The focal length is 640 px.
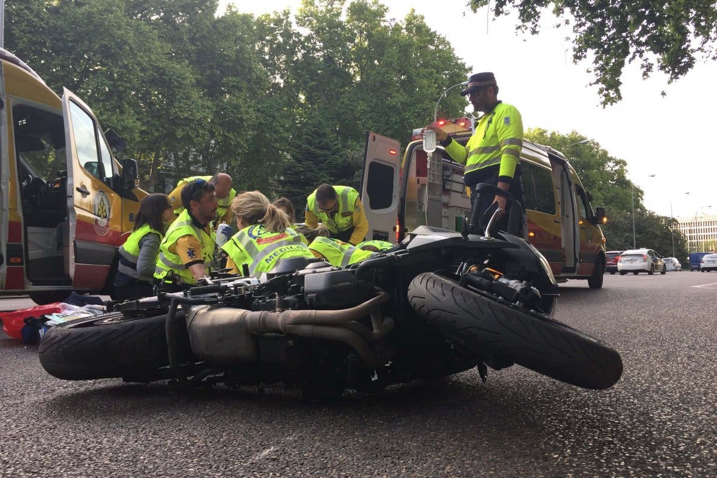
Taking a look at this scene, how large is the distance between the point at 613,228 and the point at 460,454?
65.7 metres

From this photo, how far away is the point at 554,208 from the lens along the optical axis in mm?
10289

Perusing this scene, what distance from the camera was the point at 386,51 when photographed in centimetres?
3675

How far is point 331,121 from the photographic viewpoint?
35500mm

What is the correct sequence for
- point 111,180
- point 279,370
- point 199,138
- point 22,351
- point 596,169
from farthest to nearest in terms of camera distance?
point 596,169 → point 199,138 → point 111,180 → point 22,351 → point 279,370

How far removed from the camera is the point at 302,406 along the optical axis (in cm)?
281

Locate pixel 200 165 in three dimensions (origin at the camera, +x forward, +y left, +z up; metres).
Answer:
(30.09, 7.47, 3.46)

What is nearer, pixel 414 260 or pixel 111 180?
pixel 414 260

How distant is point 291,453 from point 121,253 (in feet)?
13.6

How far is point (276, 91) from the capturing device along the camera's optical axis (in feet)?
123

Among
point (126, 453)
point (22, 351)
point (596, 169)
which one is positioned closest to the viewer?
point (126, 453)

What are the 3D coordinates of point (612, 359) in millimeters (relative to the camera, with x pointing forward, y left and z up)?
(2035, -811, -385)

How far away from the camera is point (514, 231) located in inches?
161

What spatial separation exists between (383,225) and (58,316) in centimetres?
563

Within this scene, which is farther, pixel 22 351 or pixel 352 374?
pixel 22 351

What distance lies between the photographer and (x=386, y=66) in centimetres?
3706

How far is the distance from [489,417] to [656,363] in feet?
5.50

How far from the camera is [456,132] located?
9836 mm

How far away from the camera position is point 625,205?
6475cm

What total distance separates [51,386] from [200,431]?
155 cm

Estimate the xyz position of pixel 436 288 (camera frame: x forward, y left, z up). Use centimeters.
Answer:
(227, -28, -18)

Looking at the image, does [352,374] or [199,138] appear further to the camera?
[199,138]

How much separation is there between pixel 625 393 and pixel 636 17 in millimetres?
8447
